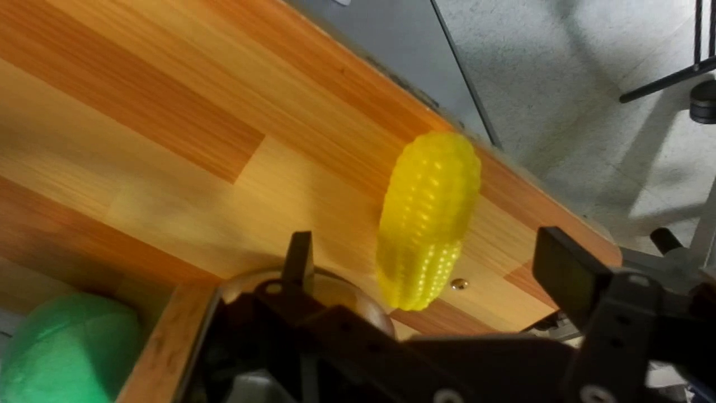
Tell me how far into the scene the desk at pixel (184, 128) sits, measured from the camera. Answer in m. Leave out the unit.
0.163

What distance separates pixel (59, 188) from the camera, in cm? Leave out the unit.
18.6

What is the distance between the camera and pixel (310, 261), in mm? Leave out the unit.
142

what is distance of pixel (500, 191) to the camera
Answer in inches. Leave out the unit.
6.8

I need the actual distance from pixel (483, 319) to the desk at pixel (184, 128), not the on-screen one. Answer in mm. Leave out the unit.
178

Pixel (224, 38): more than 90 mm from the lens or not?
yes

